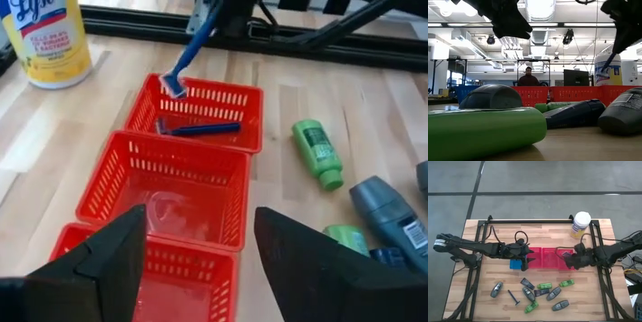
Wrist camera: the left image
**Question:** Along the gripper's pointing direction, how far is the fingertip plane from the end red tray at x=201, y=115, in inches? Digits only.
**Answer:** 12.8

